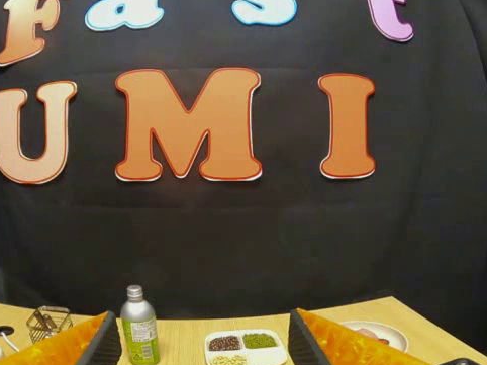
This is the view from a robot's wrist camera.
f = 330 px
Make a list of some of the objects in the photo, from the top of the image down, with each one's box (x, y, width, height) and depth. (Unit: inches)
- orange letter sign: [115, 68, 147, 113]; 30.8 in
- orange letter sign: [318, 74, 57, 105]; 30.9 in

